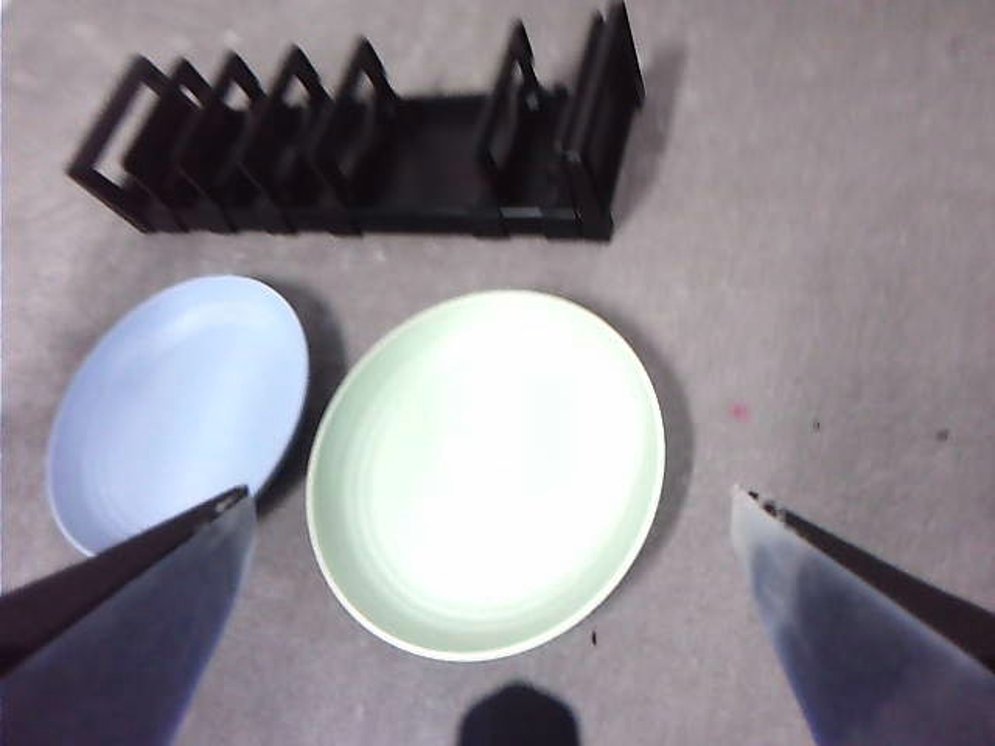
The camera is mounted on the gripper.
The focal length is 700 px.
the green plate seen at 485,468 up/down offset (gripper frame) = down: 12 cm
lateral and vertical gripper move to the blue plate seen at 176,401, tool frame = left: 23 cm, down: 12 cm
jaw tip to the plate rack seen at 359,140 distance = 44 cm
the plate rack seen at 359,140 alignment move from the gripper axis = left: 11 cm, up: 4 cm
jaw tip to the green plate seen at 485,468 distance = 26 cm
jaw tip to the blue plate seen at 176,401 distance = 42 cm
